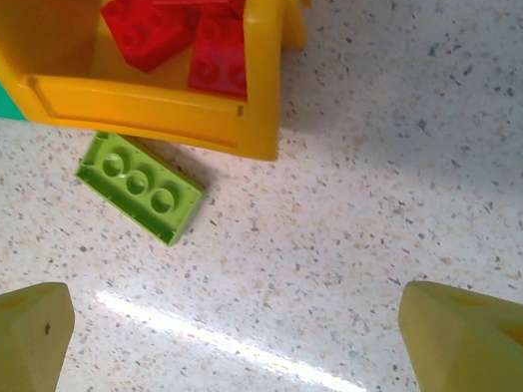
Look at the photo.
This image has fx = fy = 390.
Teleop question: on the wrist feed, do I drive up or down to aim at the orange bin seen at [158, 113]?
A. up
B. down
A.
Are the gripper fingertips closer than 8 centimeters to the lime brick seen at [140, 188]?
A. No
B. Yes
A.
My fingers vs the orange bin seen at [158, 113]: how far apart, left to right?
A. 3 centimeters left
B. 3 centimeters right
A.
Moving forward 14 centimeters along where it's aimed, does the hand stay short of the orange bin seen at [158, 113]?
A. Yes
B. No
B.
